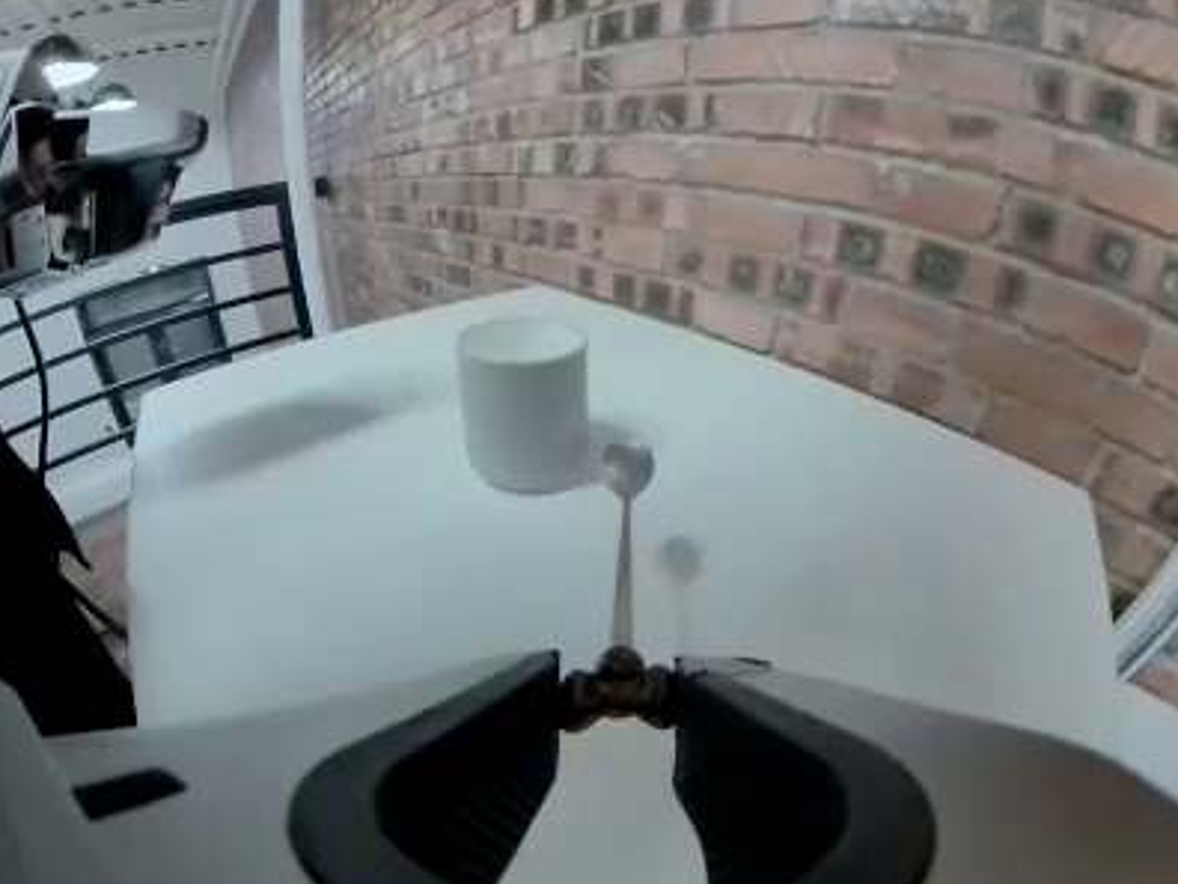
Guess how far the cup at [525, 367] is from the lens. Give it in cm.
24.5 cm

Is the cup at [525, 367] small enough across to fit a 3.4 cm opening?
No

